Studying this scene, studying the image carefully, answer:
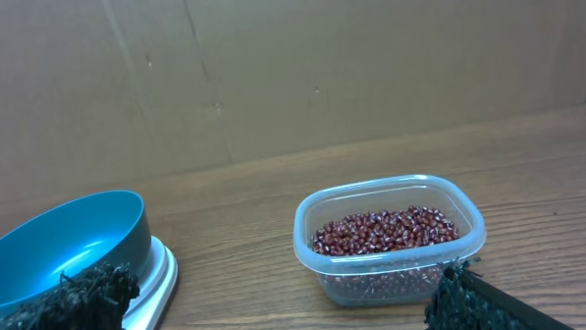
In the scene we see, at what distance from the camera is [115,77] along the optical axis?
1.906 feet

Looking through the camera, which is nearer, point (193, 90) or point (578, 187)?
point (578, 187)

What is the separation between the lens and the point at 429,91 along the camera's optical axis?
0.581 m

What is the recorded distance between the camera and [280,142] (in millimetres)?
627

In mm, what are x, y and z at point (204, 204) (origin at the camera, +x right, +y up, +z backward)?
(-144, -65, -515)

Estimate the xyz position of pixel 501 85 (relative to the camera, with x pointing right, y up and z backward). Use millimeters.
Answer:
(371, 141, -575)

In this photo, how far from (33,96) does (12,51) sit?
8.3cm

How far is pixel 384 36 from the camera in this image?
0.546 meters

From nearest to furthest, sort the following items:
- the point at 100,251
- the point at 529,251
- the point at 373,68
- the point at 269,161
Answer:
the point at 529,251
the point at 100,251
the point at 373,68
the point at 269,161

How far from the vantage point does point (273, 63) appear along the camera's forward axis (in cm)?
56.6

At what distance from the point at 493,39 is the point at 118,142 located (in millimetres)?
719

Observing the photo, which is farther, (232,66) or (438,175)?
(232,66)

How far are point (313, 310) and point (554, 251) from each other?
0.232m

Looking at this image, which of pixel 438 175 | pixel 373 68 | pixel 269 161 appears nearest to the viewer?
pixel 438 175

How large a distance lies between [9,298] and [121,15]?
45.5cm

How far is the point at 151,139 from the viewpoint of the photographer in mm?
631

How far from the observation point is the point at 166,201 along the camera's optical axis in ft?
1.816

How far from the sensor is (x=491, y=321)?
0.073 m

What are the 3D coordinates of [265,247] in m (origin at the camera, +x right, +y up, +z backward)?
(-0.034, -0.102, -0.390)

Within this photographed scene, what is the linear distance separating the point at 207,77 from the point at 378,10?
31.6cm

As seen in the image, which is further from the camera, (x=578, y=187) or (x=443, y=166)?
(x=443, y=166)

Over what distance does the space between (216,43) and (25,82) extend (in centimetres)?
38.0

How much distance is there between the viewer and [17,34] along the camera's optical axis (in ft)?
1.809
